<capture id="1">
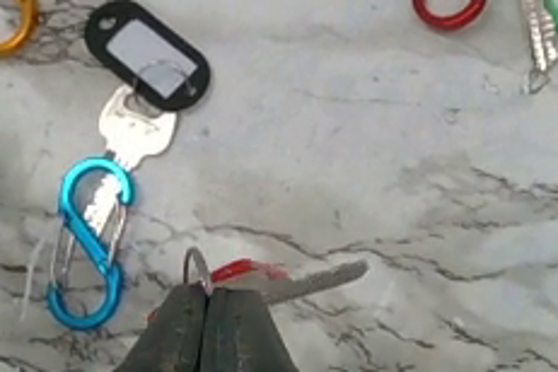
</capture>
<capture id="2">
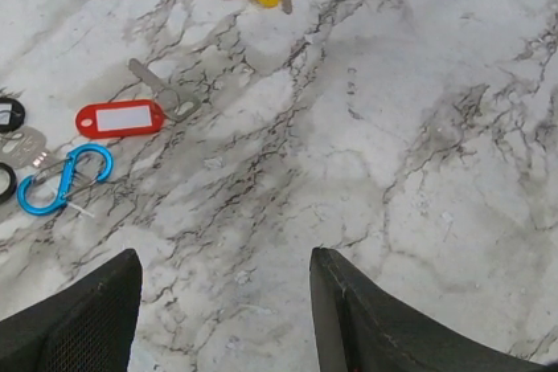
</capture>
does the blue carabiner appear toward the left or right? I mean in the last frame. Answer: Left
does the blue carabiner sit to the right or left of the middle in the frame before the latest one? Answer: Left
